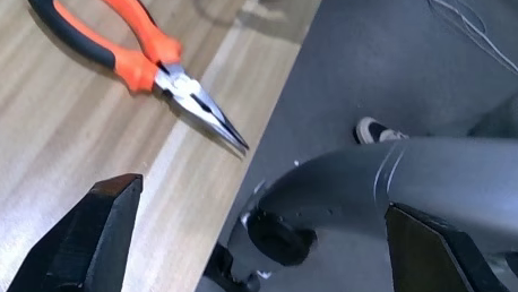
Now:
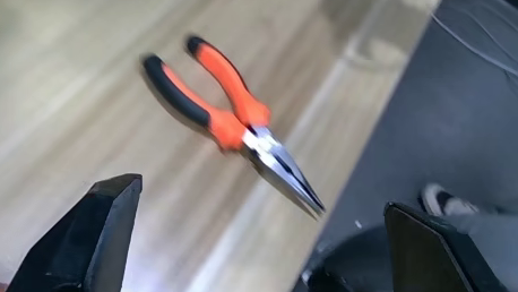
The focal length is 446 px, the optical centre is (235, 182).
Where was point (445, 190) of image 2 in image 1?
[377, 122]
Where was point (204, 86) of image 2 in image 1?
[106, 22]
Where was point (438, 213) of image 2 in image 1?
[371, 144]
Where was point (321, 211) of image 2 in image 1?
[246, 150]
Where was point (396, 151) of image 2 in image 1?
[328, 86]
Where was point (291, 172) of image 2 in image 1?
[210, 112]
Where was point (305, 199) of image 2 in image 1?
[229, 140]
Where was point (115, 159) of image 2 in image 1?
[9, 111]
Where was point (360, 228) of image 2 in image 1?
[296, 165]
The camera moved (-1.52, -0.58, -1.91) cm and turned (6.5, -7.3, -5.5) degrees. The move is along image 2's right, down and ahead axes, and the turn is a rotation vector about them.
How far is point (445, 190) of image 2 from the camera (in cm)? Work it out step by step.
Match in image 1: (377, 122)
Lens distortion: small
Without the rotation = (377, 122) rotated by (-6.5, 7.3, 5.5) degrees = (444, 188)
Shift in y = 188 - 190 = -2 px, too small to triangulate
Depth by eye ≈ 112.9 cm
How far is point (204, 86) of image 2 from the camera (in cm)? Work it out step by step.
Match in image 1: (106, 22)
Lens distortion: small
Without the rotation = (106, 22) rotated by (-6.5, 7.3, 5.5) degrees = (181, 72)
Shift in x = 181 - 204 = -23 px
Pixels from centre = 181 - 235 = -54 px
Depth = (focal length * move right - pixels from centre * move ahead) / shift = (446 * (-1.52) - (-54) * (-1.91)) / (-23) = (-677.92 - 103.14) / (-23) = -781.06 / (-23) = 34.0 cm
